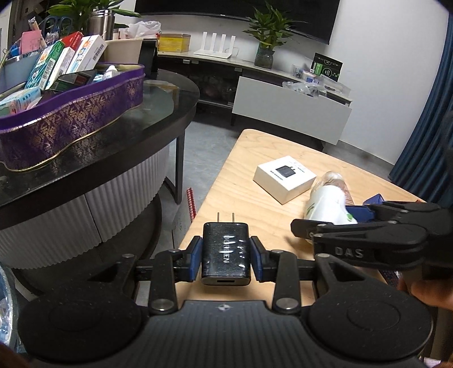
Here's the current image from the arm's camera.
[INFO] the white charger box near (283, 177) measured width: 66 millimeters.
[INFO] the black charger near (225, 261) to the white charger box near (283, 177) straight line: 171 millimeters.
